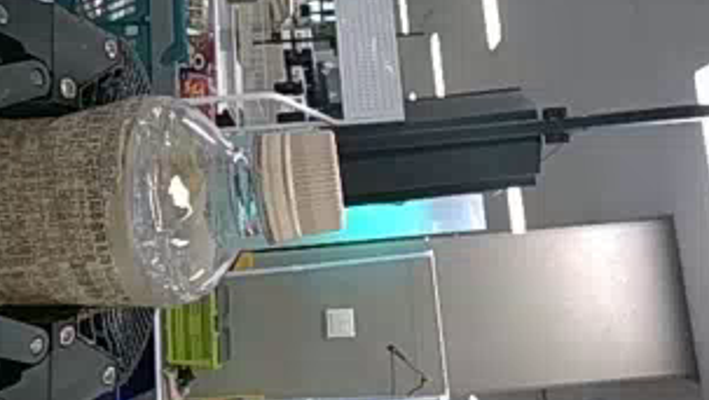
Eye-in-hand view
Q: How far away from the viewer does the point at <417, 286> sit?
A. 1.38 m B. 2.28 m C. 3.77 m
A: B. 2.28 m
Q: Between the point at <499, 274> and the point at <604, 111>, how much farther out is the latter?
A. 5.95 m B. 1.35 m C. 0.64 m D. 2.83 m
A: C. 0.64 m
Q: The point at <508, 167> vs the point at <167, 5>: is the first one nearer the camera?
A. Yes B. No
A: B. No
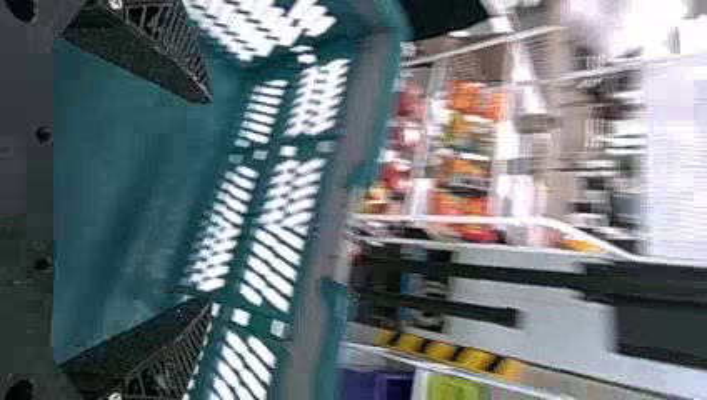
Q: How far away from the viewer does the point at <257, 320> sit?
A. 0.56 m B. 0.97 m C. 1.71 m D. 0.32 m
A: D. 0.32 m
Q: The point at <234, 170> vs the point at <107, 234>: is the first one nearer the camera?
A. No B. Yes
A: A. No
